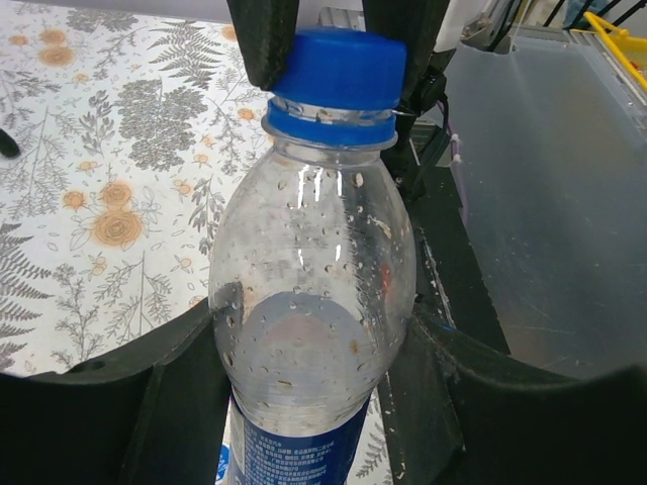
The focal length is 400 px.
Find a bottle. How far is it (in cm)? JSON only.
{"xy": [313, 275], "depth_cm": 9.2}
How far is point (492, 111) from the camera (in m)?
0.596
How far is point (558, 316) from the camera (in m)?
0.421
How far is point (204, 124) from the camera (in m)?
0.475
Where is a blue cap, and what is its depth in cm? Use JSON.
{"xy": [340, 68], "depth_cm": 7.6}
